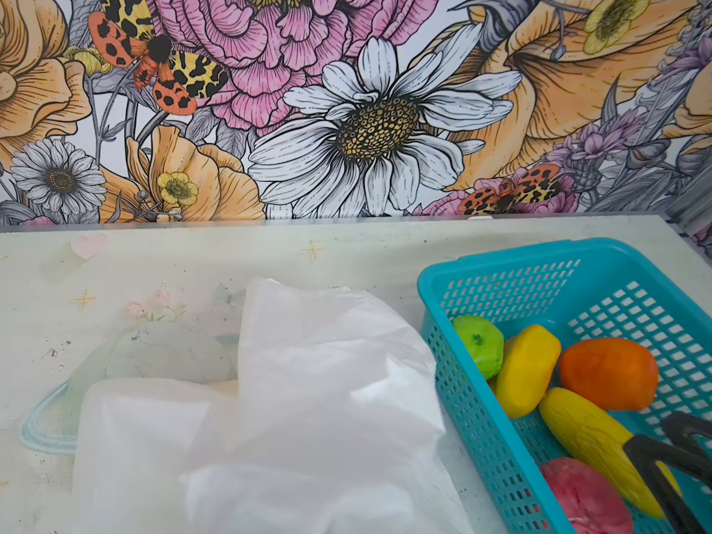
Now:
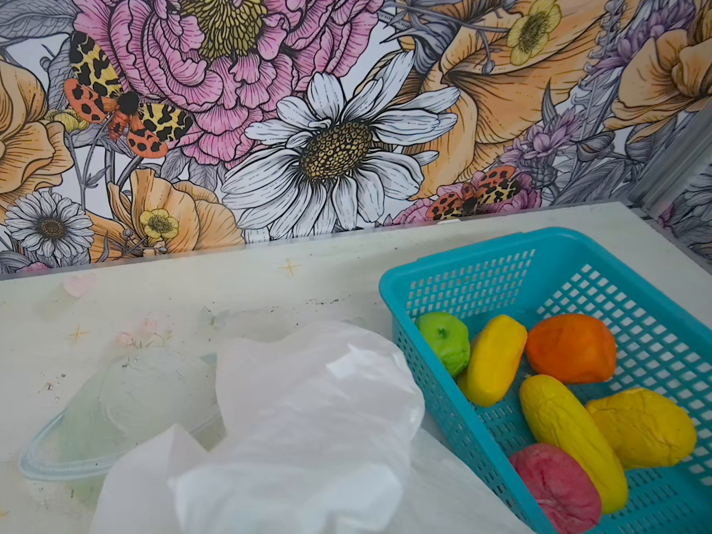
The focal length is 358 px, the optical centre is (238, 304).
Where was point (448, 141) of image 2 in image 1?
[497, 131]
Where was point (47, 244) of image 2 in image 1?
[55, 198]
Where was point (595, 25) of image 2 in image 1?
[682, 17]
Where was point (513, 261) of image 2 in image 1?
[556, 269]
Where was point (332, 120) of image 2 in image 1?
[380, 93]
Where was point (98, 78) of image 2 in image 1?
[129, 15]
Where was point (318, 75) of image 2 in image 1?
[373, 40]
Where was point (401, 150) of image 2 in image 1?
[446, 135]
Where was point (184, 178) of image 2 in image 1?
[211, 142]
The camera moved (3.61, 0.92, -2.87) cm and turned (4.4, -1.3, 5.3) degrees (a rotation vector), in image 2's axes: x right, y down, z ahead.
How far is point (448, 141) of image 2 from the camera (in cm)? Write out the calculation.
Same point in image 1: (497, 131)
Lens distortion: small, but non-square pixels can throw off triangulation
Depth by eye ≈ 52.6 cm
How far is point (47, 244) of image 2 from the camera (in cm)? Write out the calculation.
Same point in image 1: (55, 198)
Lens distortion: small, but non-square pixels can throw off triangulation
Depth by eye ≈ 59.1 cm
